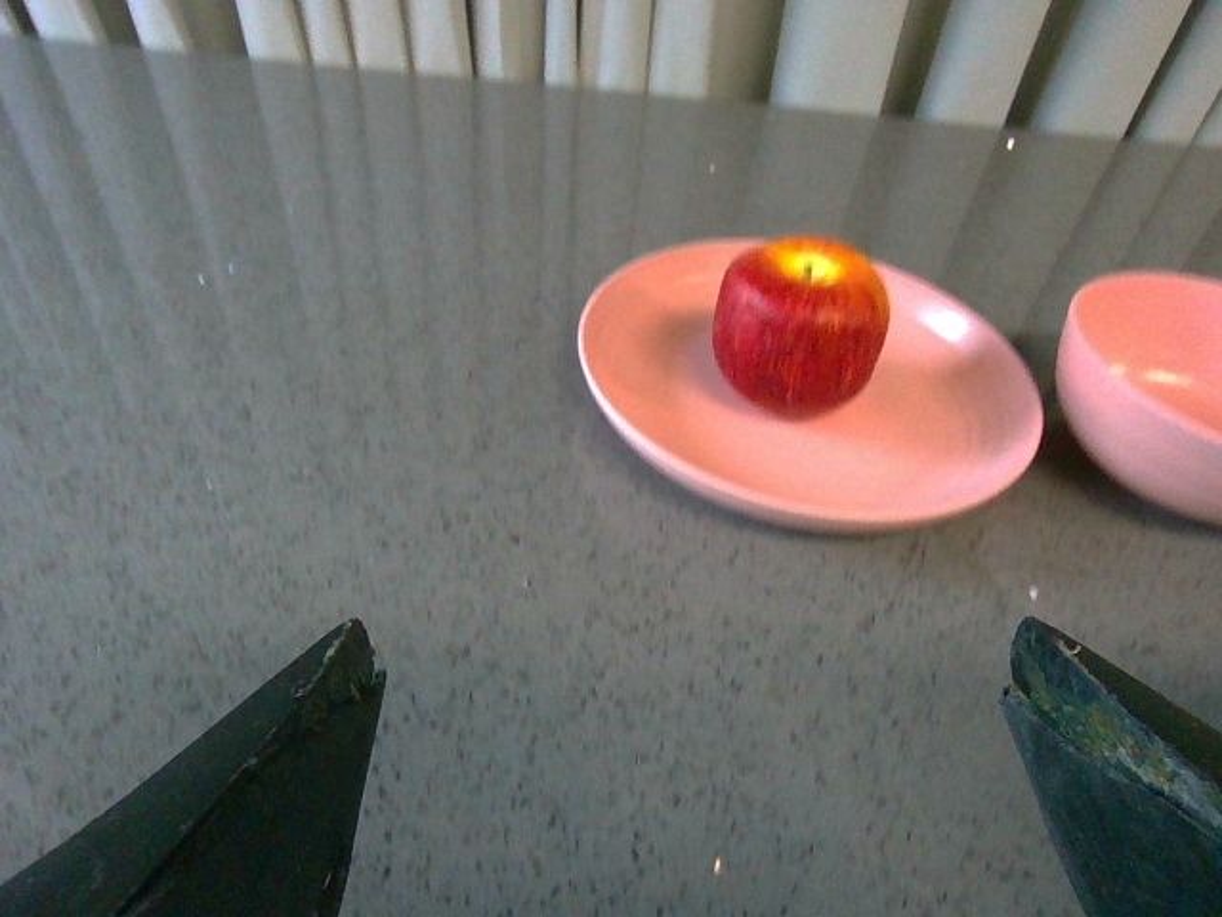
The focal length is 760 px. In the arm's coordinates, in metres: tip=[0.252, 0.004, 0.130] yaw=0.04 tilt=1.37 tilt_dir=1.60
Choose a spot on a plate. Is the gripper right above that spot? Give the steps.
Plate: at (940, 434)
Where the gripper would land: below the image
Gap right in the image ≈ 0.139 m
Gap up in the image ≈ 0.188 m
Image right, in the arm's axes = (cos(yaw), sin(yaw)) = (cos(0.04), sin(0.04)) = (0.999, 0.040)
Image up, in the arm's axes = (-sin(yaw), cos(yaw)) = (-0.040, 0.999)
Move = gap right * image right + gap up * image up = 0.139 * (0.999, 0.040) + 0.188 * (-0.040, 0.999) = (0.131, 0.193) m
New position = tip + move = (0.252, 0.004) + (0.131, 0.193) = (0.383, 0.197) m
Length of the move = sqrt(0.131^2 + 0.193^2) = 0.233 m
Lined up (within 0.02 m)? 0.233 >= 0.02, so no
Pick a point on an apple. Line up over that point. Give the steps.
Apple: at (804, 306)
Where the gripper would land: below the image
Gap right in the image ≈ 0.066 m
Gap up in the image ≈ 0.187 m
Image right, in the arm's axes = (cos(yaw), sin(yaw)) = (cos(0.04), sin(0.04)) = (0.999, 0.040)
Image up, in the arm's axes = (-sin(yaw), cos(yaw)) = (-0.040, 0.999)
Move = gap right * image right + gap up * image up = 0.066 * (0.999, 0.040) + 0.187 * (-0.040, 0.999) = (0.058, 0.189) m
New position = tip + move = (0.252, 0.004) + (0.058, 0.189) = (0.310, 0.193) m
Length of the move = sqrt(0.058^2 + 0.189^2) = 0.198 m
Lined up before moving (within 0.02 m)? 0.198 >= 0.02, so no
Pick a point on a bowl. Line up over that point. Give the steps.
Bowl: at (1138, 354)
Where the gripper would land: below the image
Gap right in the image ≈ 0.245 m
Gap up in the image ≈ 0.237 m
Image right, in the arm's axes = (cos(yaw), sin(yaw)) = (cos(0.04), sin(0.04)) = (0.999, 0.040)
Image up, in the arm's axes = (-sin(yaw), cos(yaw)) = (-0.040, 0.999)
Move = gap right * image right + gap up * image up = 0.245 * (0.999, 0.040) + 0.237 * (-0.040, 0.999) = (0.235, 0.247) m
New position = tip + move = (0.252, 0.004) + (0.235, 0.247) = (0.487, 0.251) m
Length of the move = sqrt(0.235^2 + 0.247^2) = 0.341 m
Lined up before moving (within 0.02 m)? 0.341 >= 0.02, so no
